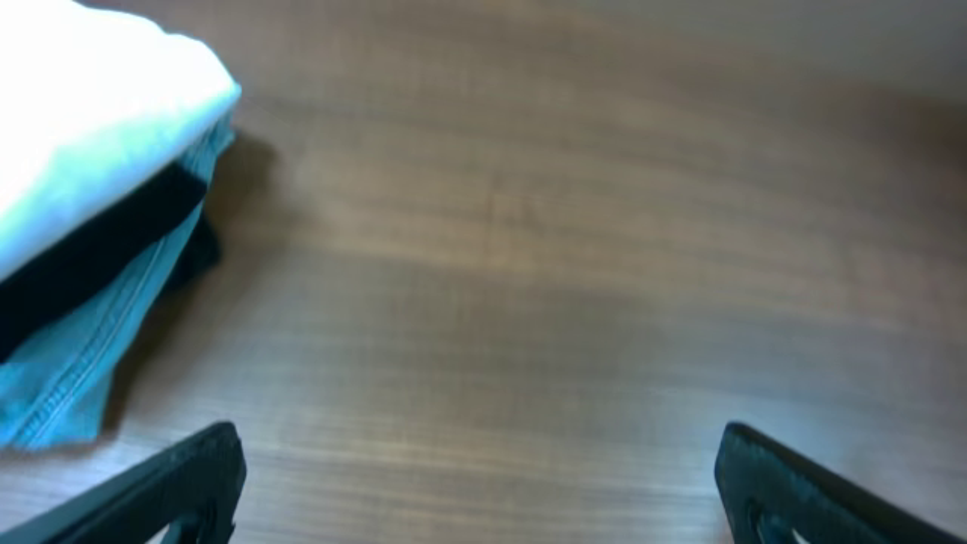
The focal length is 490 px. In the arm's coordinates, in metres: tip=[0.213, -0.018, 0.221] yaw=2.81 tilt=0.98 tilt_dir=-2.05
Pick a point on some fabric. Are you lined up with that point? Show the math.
Fabric: at (71, 271)
Spot straight below the gripper: (396, 511)
Gap right in the picture ≈ -0.181 m
Gap up in the picture ≈ 0.104 m
Picture right, in the arm's axes = (cos(yaw), sin(yaw)) = (cos(2.81), sin(2.81)) = (-0.946, 0.326)
Picture up, in the arm's axes = (-sin(yaw), cos(yaw)) = (-0.326, -0.946)
Move = gap right · picture right + gap up · picture up = -0.181 · (-0.946, 0.326) + 0.104 · (-0.326, -0.946) = (0.137, -0.157) m
New position = tip + move = (0.213, -0.018) + (0.137, -0.157) = (0.350, -0.175) m
Distance to move = √(0.137² + (-0.157)²) = 0.208 m
Lined up (within 0.02 m)? 0.208 ≥ 0.02, so no
